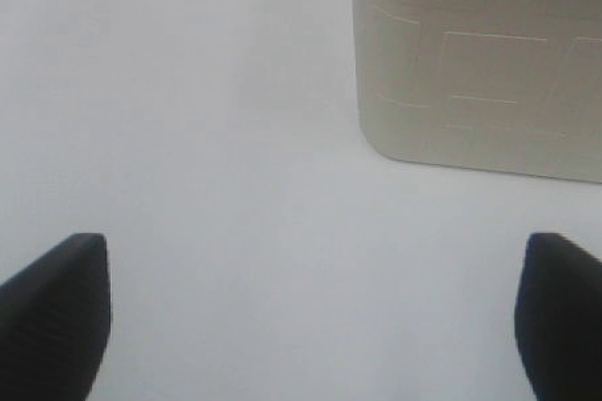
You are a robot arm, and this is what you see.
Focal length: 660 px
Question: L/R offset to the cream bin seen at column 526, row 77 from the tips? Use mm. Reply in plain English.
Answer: I need to move sideways to line up with the cream bin seen at column 526, row 77, and the move is 108 mm right.

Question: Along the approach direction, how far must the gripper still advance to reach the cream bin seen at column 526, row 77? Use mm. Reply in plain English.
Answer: Moving straight along its axis, the tool tip reaches the level of the cream bin seen at column 526, row 77 after 207 mm.

